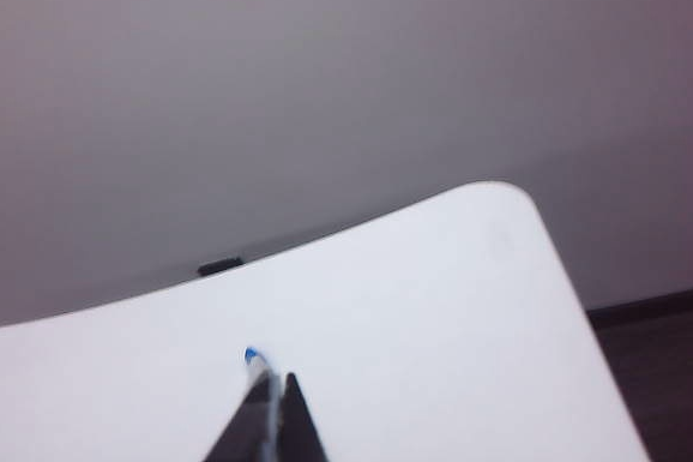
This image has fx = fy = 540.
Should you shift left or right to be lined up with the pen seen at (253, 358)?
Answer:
left
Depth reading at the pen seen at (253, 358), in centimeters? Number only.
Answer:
44.0
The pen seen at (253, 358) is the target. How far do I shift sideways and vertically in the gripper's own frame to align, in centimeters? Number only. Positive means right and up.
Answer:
[-5.7, -27.6]
